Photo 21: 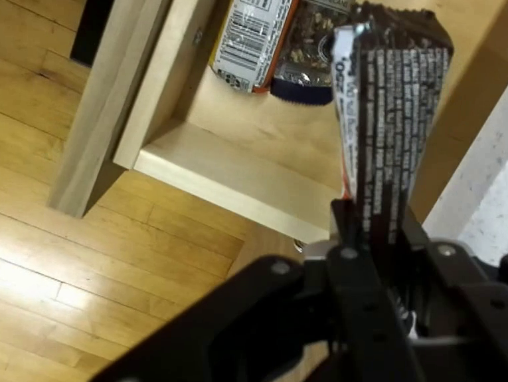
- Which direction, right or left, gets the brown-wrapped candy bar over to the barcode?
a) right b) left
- b
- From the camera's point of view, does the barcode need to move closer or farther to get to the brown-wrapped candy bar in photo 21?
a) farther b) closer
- b
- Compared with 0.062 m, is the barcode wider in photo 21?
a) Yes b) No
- b
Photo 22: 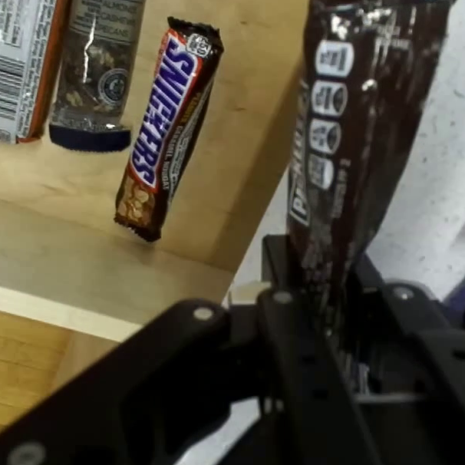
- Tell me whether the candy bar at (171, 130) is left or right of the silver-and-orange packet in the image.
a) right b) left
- a
